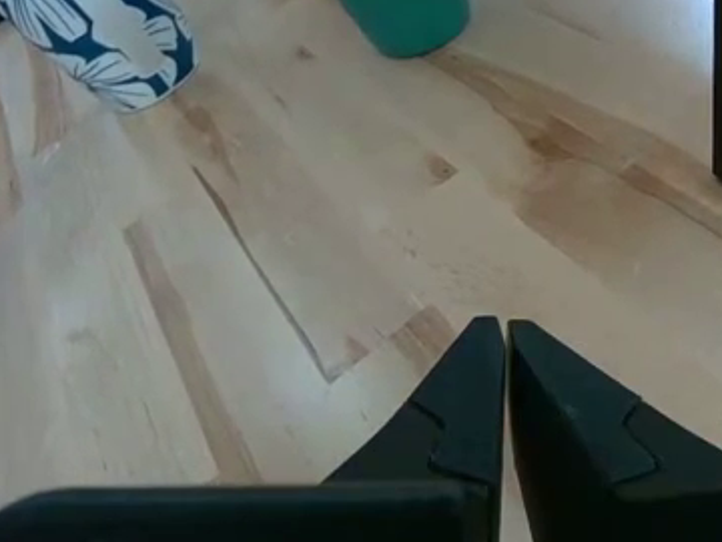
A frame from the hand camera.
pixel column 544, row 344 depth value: 3.7 in
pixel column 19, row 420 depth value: 11.2 in
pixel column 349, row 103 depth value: 12.7 in
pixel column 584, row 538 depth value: 2.7 in
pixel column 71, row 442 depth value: 10.4 in
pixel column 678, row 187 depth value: 8.3 in
